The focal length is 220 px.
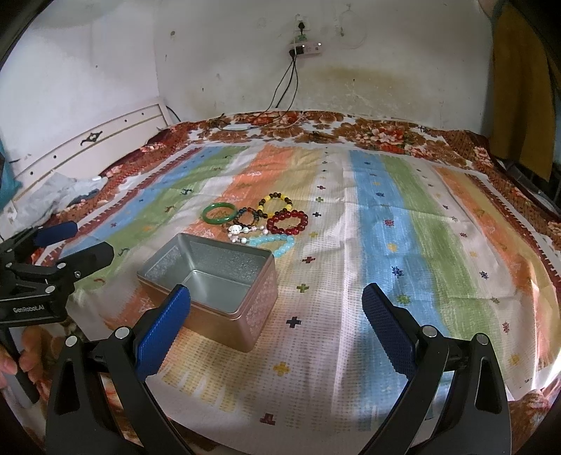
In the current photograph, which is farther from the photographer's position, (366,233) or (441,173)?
(441,173)

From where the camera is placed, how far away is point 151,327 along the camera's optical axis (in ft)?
0.223

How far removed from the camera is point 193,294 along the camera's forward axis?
0.264 meters

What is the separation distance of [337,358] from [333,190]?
1.246 feet

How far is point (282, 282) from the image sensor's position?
0.936 ft

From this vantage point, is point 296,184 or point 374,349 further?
point 296,184

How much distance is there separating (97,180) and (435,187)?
47.43 inches

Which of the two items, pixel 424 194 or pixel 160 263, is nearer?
pixel 160 263

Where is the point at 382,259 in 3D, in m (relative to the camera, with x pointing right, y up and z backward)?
(0.160, -0.048, -0.308)

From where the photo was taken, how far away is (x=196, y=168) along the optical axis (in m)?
0.664

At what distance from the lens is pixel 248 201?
0.474 metres

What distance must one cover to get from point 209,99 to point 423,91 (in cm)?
124.3

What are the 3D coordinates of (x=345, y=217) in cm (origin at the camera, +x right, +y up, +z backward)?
(12.5, 2.2, -39.6)

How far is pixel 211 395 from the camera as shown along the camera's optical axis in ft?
0.504

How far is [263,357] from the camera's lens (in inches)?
7.56

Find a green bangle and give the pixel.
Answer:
[219, 212]

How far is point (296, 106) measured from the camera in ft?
3.418

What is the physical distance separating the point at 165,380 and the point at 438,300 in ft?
1.156
